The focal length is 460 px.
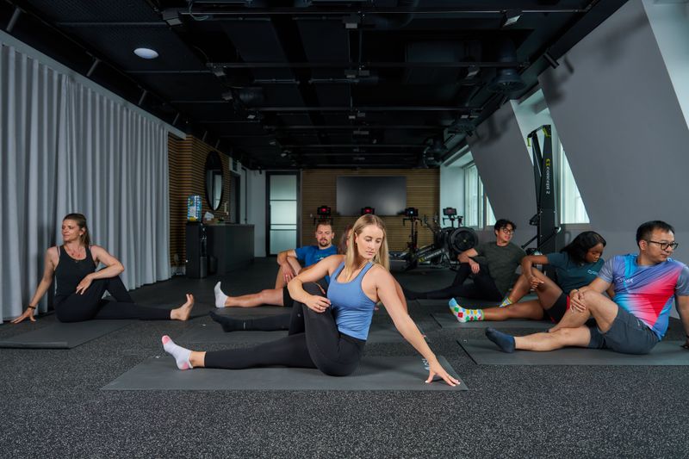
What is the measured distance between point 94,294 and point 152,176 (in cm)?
378

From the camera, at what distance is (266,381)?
8.78ft

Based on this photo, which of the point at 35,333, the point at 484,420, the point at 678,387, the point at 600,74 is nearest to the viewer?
the point at 484,420

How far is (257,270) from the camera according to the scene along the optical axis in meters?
10.2

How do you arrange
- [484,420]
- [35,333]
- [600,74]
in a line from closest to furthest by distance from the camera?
[484,420] < [35,333] < [600,74]

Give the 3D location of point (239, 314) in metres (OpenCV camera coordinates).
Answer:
(-1.11, 0.91, 4.94)

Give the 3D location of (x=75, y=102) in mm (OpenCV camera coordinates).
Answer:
(-3259, -1533, 5621)

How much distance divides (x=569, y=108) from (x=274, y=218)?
10.4 meters

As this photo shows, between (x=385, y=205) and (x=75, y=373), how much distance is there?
11801mm

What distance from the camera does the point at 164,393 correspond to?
2490 mm

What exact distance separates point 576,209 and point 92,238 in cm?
729

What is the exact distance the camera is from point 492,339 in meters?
3.31

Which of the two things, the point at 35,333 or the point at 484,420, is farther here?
the point at 35,333

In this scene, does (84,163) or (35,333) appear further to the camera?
(84,163)

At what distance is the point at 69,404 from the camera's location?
7.80 feet

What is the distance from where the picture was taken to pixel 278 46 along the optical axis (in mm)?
5152

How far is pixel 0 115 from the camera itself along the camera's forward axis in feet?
14.3

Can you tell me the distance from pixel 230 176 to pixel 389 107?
6.28 metres

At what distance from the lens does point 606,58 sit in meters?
4.84

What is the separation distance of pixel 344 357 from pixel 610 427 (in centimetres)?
131

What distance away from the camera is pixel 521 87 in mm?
5906

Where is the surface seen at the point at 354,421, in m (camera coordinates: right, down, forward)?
(0.05, 0.89, 2.15)

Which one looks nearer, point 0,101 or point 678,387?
point 678,387
